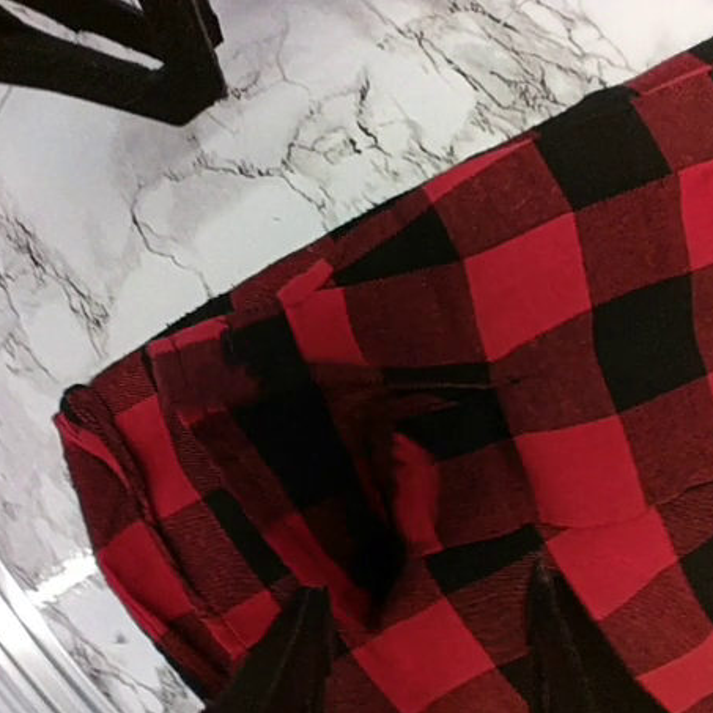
Operator: Side of the plaid cloth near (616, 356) with respect to the end effector: left or right?
Robot: Should be right.
Operator: If the end effector travels 3.6 cm straight along where it's pointed, does it stop short of the plaid cloth? Yes or no?
Robot: yes
